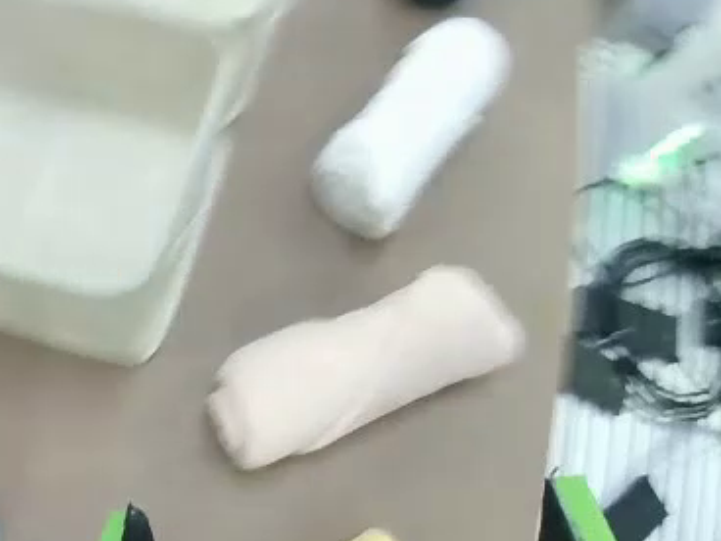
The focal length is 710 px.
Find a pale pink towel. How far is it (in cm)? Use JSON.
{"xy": [302, 387], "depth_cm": 47.8}
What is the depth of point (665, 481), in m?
0.73
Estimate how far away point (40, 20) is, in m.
0.51
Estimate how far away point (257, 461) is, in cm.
48.6
